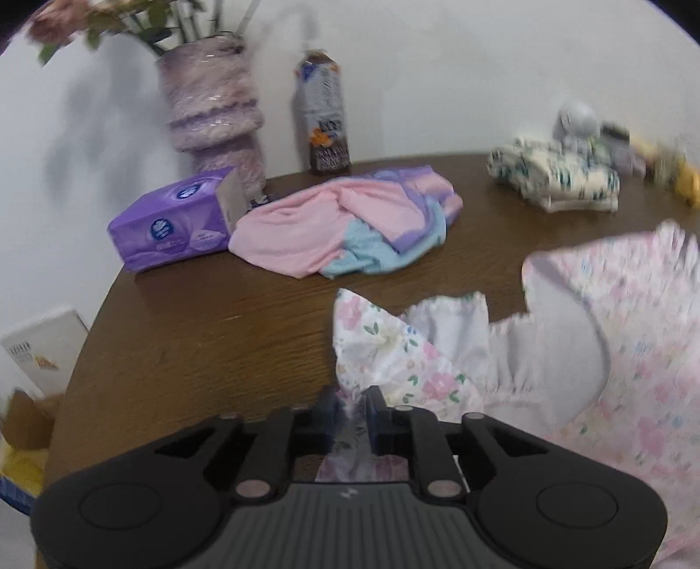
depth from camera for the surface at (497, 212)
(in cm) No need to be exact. Depth: 33 centimeters.
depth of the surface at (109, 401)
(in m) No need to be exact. Looks like 0.19 meters.
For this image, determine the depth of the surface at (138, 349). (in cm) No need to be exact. Its depth is about 22 centimeters.
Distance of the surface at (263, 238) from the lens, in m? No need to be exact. That's 0.28 meters.
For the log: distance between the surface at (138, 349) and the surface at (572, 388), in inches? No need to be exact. Approximately 12 inches.
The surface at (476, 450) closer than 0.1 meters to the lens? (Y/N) Y
